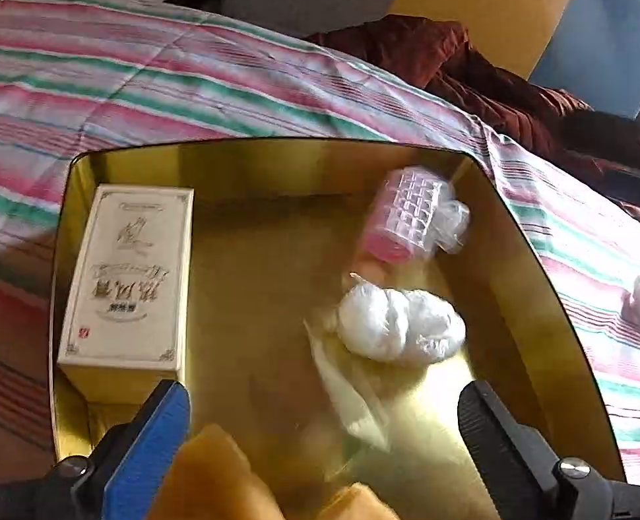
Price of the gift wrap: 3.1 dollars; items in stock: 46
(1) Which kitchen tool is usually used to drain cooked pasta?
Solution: A colander
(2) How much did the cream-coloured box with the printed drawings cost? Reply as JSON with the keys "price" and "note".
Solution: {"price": null, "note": "The price can't be told from the photo."}
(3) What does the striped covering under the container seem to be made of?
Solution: It seems to be made of woven fabric.
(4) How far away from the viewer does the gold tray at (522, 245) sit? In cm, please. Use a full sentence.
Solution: As far as I can tell, the gold tray at (522, 245) is 25.1 centimeters from the camera.
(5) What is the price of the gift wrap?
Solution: The gift wrap costs 3.1 dollars.
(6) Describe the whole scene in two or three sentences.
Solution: A shiny gold container sits on a striped cloth, holding a tall pale box with printed drawings, a clear and pink plastic item, and a white bundle in a plastic wrapping. Parts of a gripper, in black and blue, reach in from the bottom edge. Some dark reddish-brown fabric lies in the background.
